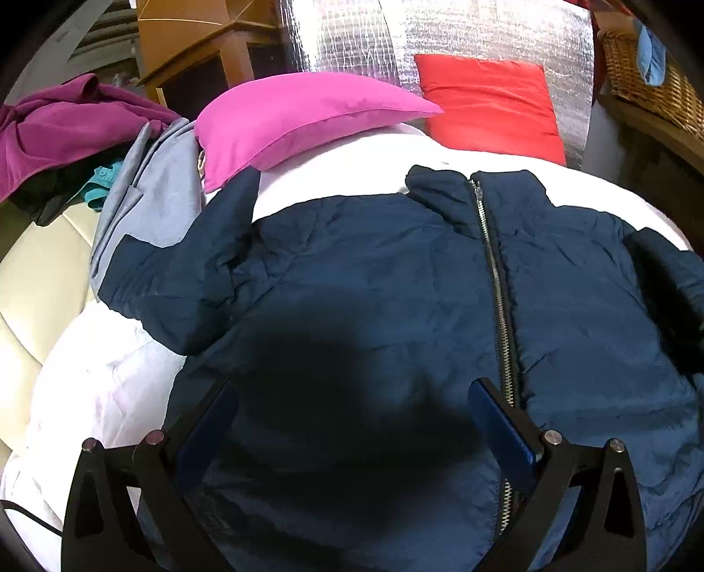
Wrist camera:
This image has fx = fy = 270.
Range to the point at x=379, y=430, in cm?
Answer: 14 cm.
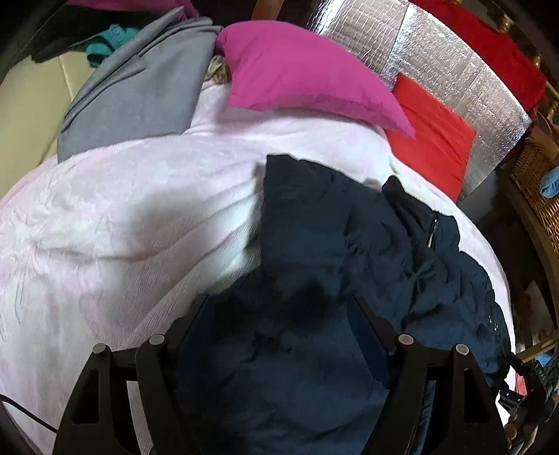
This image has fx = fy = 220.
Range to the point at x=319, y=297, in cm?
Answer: 15 cm.
